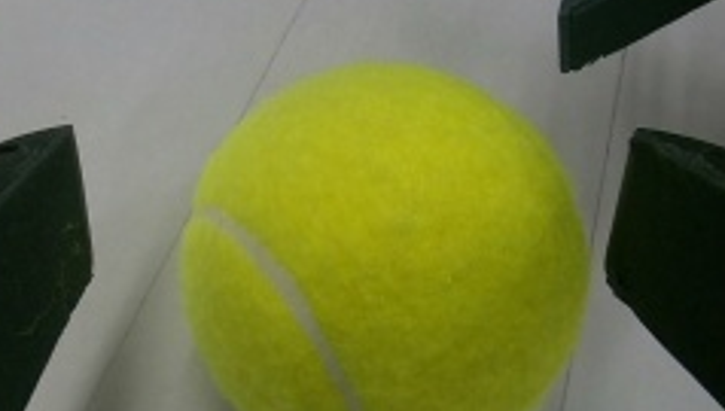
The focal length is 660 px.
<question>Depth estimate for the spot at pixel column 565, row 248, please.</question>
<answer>94 mm.</answer>
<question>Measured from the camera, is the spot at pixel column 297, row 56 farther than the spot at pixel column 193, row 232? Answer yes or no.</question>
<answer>Yes.</answer>
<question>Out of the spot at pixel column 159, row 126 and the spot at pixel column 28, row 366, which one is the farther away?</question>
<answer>The spot at pixel column 159, row 126.</answer>
